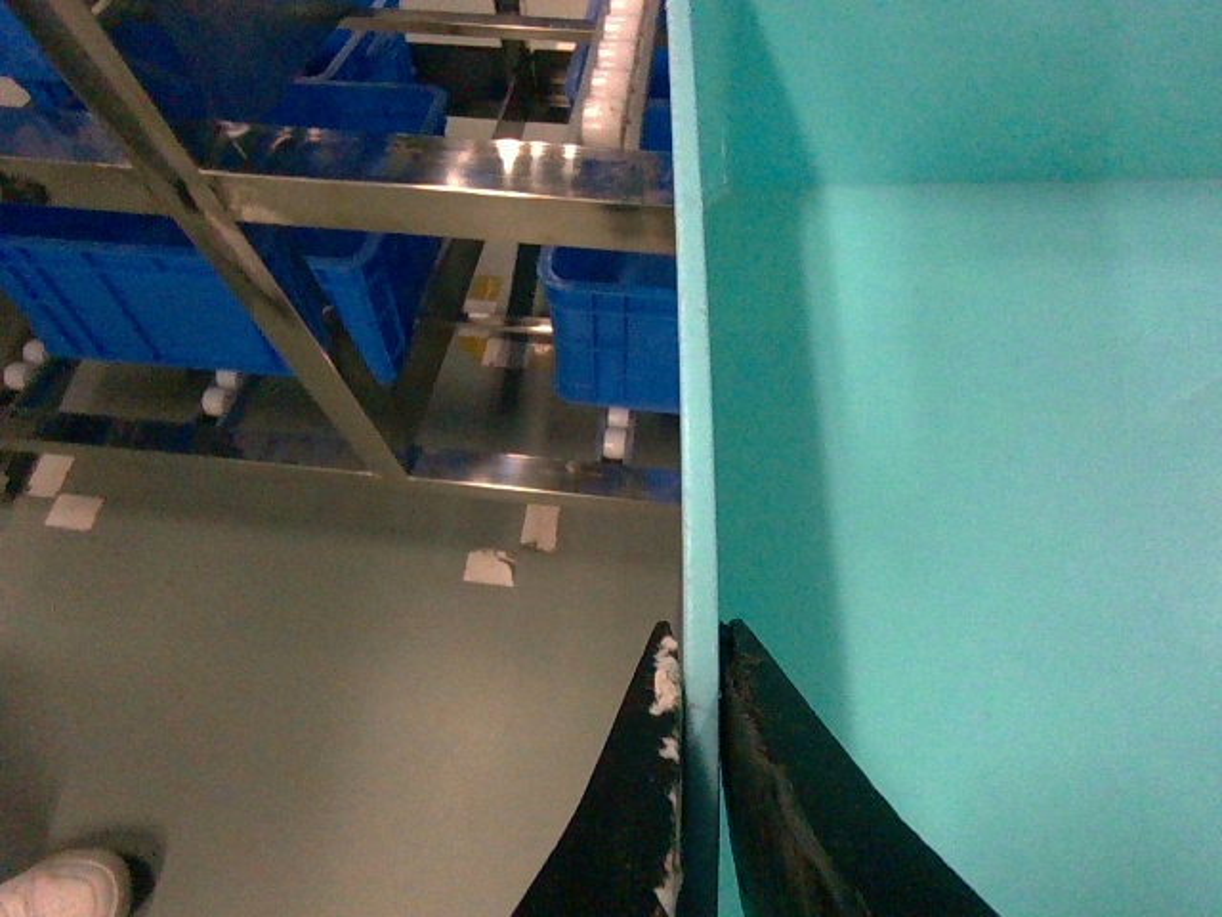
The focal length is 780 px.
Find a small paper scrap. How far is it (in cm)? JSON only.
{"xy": [489, 568], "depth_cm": 112.7}
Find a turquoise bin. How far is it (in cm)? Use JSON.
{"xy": [951, 201], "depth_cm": 22.6}
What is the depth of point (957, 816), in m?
0.17
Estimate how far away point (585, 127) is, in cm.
47.6
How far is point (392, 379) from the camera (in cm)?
79.9
